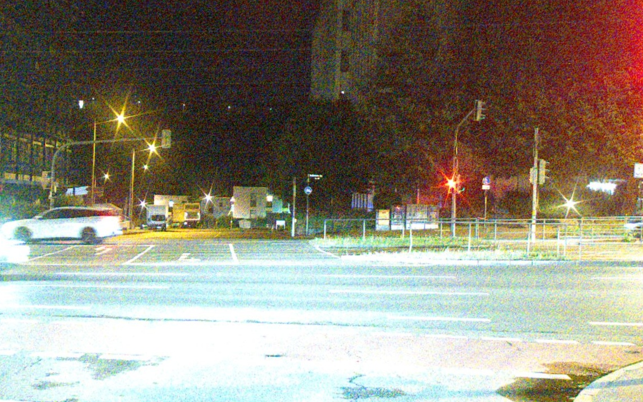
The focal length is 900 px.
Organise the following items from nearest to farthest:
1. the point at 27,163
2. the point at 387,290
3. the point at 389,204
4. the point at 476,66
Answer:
the point at 387,290 < the point at 476,66 < the point at 389,204 < the point at 27,163

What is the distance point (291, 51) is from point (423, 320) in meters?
19.2

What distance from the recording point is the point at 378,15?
63695 mm

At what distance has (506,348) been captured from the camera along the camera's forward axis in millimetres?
10618

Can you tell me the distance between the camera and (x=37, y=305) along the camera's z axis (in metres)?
13.7

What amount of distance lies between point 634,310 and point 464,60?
1709 inches

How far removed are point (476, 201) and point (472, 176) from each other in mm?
7255

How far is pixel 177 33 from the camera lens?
27569mm

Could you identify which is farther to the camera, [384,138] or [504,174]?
[504,174]

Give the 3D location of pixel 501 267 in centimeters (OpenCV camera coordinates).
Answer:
(448, 157, 2264)

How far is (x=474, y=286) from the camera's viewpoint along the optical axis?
60.0ft

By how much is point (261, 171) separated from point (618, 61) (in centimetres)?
3493

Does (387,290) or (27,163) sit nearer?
(387,290)

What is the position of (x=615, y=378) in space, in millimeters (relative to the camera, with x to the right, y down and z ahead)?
(2839, 1634, 8834)

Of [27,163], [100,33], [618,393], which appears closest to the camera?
[618,393]

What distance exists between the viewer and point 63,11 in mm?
73542

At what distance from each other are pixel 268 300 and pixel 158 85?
1726cm

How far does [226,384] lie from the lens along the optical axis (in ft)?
26.4

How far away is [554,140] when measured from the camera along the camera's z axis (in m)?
54.4

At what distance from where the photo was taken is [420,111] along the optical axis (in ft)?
172

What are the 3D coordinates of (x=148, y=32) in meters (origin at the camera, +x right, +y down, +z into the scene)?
(-5.32, -4.93, 27.49)

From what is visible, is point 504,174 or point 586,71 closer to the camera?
point 586,71

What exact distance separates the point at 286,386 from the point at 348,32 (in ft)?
231
